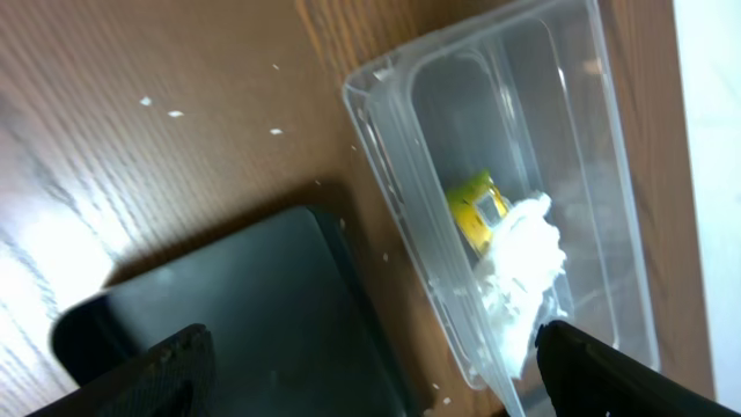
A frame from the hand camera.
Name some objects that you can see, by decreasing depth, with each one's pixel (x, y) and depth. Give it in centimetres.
1. clear plastic container: [522, 93], 31.9 cm
2. white crumpled tissue: [523, 258], 31.0 cm
3. yellow packet: [476, 206], 30.6 cm

